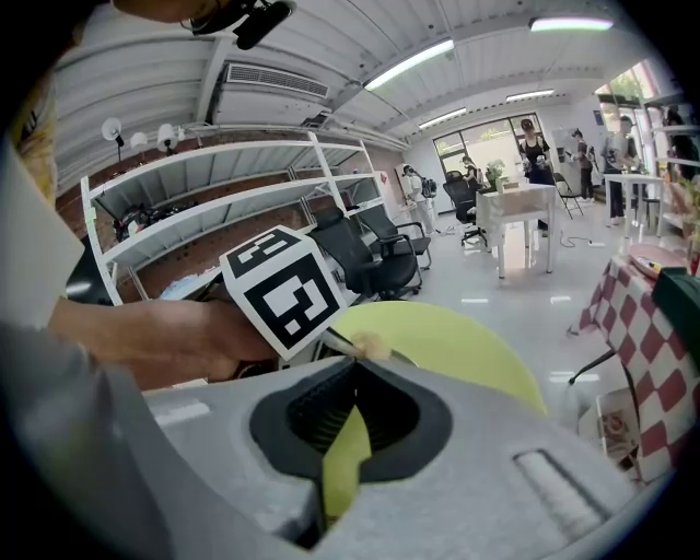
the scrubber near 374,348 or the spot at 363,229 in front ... scrubber near 374,348
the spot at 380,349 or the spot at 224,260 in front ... spot at 224,260
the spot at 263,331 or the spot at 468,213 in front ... spot at 263,331
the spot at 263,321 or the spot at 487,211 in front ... spot at 263,321
